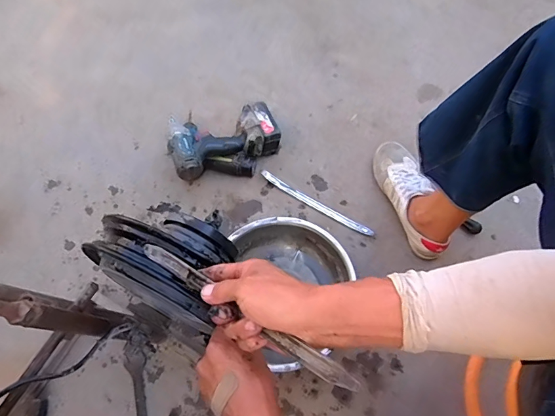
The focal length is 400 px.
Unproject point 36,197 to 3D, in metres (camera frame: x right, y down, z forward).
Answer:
(-0.541, -0.023, 0.902)

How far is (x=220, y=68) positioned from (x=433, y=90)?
1.739ft

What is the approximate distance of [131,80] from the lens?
1.009m

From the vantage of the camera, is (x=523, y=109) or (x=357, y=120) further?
(x=357, y=120)

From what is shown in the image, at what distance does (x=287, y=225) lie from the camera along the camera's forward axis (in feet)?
2.542

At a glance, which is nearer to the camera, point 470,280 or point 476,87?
point 470,280

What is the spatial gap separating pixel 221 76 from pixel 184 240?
584 millimetres

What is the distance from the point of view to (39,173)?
3.032ft

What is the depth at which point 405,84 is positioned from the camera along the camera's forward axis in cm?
99.0

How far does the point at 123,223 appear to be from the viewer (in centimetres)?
50.2

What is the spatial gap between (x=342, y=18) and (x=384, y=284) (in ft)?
2.962

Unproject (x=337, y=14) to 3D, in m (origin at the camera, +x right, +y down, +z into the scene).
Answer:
(0.159, -0.513, 1.060)

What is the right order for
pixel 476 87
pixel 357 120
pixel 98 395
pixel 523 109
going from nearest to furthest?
1. pixel 523 109
2. pixel 476 87
3. pixel 98 395
4. pixel 357 120

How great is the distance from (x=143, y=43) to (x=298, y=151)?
1.638 ft

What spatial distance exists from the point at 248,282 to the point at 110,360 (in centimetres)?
53.4

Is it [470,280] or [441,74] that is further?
[441,74]

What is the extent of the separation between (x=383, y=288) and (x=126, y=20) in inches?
40.80

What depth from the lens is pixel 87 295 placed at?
503 millimetres

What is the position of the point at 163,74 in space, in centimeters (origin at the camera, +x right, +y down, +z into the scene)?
(-28.7, -33.7, 101.4)

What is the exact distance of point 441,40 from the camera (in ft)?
3.427

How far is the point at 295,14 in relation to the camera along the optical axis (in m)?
1.056

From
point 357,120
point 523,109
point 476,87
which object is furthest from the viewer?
point 357,120

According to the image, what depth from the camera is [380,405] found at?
71.7 centimetres
